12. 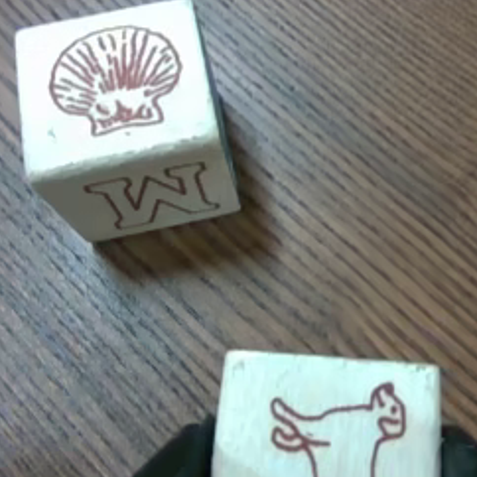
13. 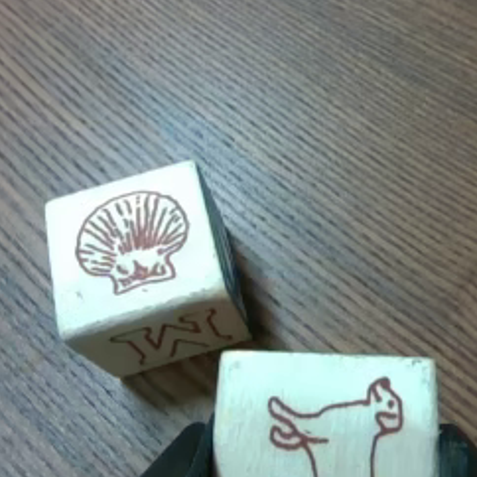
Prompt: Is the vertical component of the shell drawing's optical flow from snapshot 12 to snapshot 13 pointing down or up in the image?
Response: Down

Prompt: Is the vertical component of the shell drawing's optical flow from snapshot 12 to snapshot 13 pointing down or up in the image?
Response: Down

